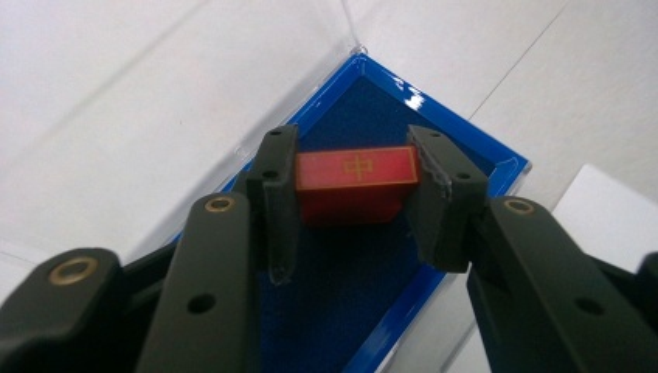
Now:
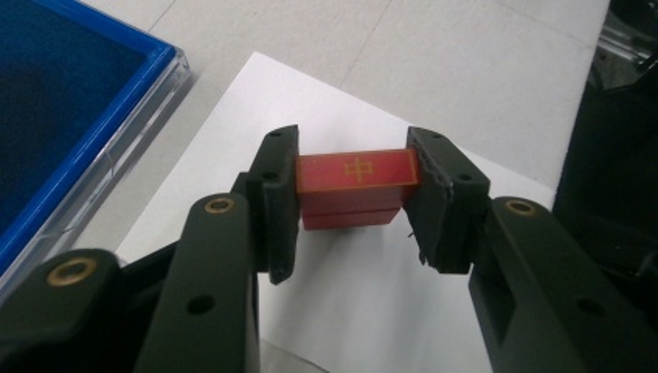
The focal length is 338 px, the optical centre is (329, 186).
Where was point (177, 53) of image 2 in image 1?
[525, 167]
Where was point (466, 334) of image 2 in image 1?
out of view
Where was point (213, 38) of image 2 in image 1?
[536, 139]
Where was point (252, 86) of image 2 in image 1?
[583, 205]
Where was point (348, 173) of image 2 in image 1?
moved
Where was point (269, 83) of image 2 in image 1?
[604, 205]
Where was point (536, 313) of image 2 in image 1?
on the gripper
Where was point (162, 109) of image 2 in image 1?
hidden
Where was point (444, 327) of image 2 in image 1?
out of view
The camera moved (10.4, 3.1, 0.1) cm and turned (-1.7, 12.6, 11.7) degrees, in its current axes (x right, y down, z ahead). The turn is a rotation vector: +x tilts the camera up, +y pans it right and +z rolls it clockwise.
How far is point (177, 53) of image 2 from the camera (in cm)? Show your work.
Match in image 1: (525, 167)
Lens distortion: small
Without the rotation = (525, 167) rotated by (1.7, -12.6, -11.7) degrees = (429, 130)
Disparity in x = 429 − 177 = 252 px
Pixels from centre = 429 − 329 = 100 px
Depth = (focal length × move right − pixels from centre × move ahead) ÷ disparity = (338 × 10.4 − 100 × 0.1) ÷ 252 = (3515.2 − 10) ÷ 252 = 3505.2 ÷ 252 = 13.9 cm
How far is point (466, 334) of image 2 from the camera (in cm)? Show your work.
Match in image 1: out of view, so can't triangulate
Depth by eye ≈ 12.6 cm
